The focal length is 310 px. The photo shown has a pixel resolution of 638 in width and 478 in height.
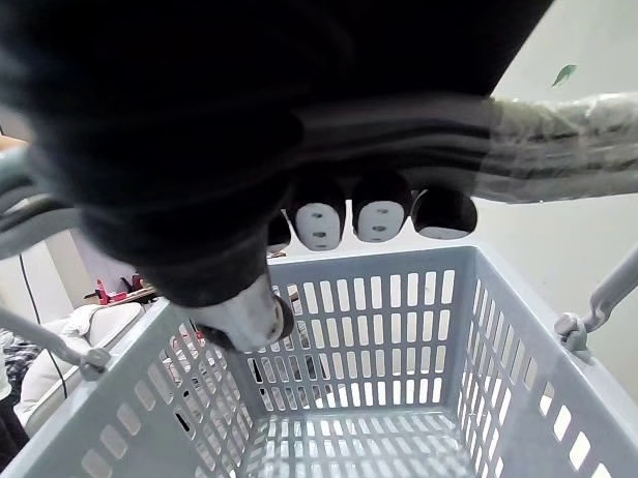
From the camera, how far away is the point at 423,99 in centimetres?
7.1

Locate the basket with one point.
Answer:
(353, 344)

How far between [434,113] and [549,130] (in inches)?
1.06

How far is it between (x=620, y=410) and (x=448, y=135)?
0.103m

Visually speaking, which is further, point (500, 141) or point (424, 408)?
point (424, 408)

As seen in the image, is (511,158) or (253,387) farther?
(253,387)

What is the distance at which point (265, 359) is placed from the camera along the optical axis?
1.041ft

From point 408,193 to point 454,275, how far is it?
20.4cm

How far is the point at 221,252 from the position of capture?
0.064 m

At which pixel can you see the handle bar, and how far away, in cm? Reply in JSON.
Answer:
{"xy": [571, 139], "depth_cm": 7.3}

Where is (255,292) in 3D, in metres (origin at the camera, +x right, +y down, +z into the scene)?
(-0.016, 0.014, 0.079)

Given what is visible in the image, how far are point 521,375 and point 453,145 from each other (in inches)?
6.14

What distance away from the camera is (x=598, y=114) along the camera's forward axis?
71 millimetres

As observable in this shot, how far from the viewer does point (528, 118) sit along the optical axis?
7.3 cm

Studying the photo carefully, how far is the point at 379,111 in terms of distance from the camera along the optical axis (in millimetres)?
72

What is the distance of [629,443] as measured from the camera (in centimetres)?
8.6

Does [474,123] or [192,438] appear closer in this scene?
[474,123]

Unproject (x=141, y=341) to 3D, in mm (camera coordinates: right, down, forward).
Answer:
(-114, 66, 196)

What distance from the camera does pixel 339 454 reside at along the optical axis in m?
0.294
